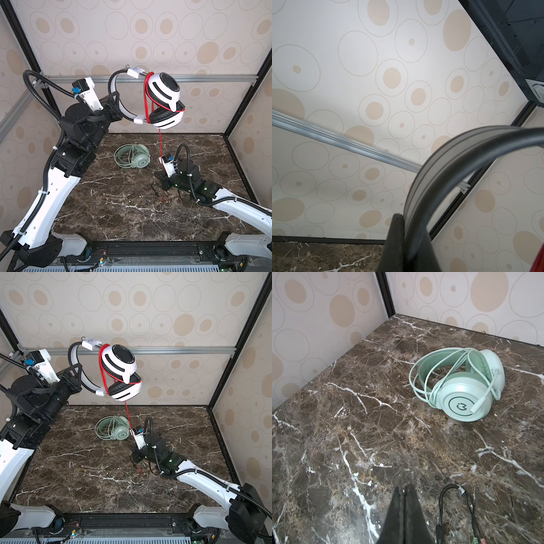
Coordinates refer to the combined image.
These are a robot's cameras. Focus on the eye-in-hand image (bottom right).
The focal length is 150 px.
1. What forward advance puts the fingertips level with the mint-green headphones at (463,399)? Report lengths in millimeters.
I'd say 195 mm.
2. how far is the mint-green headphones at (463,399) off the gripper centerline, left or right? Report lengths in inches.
About 4.4 in to the right.
